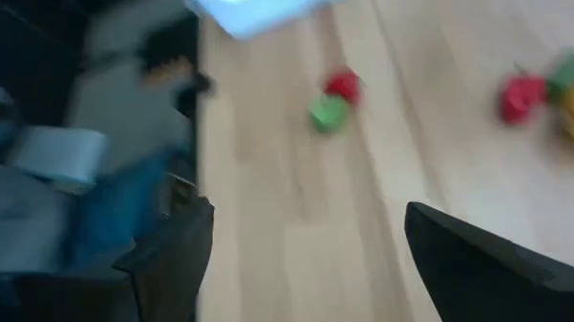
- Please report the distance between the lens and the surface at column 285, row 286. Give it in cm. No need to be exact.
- 27 centimetres
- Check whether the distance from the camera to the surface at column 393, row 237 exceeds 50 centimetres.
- no
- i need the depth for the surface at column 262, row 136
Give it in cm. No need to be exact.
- 34 centimetres
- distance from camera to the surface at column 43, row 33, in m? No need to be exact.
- 2.14 metres
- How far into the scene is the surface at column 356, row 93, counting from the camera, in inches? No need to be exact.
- 12 inches
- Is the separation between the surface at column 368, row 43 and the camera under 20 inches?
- yes
